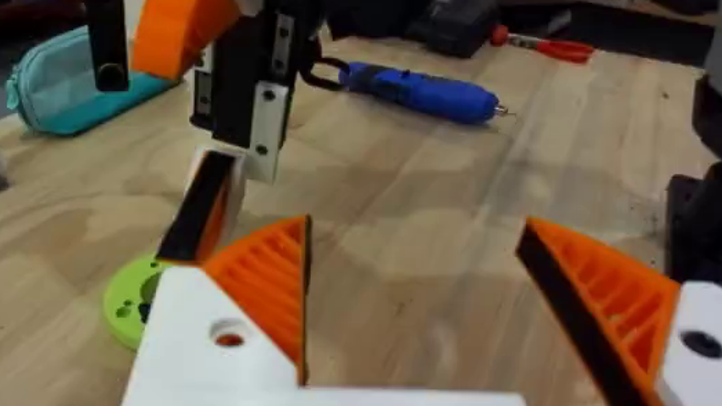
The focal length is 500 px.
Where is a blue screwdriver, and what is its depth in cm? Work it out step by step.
Location: (442, 97)
Edge pixels: (418, 111), (428, 75)
Span in pixels = √((428 − 418)² + (111 − 75)²) = 37 px
Physical span ≈ 4.5 cm
Depth = focal length × physical span ÷ span in pixels = 500 × 4.5 ÷ 37 = 60.8 cm
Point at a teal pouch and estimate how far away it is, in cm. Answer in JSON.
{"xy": [60, 102], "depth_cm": 56.8}
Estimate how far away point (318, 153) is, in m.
0.560
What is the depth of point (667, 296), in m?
0.123
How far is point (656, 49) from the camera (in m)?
0.842
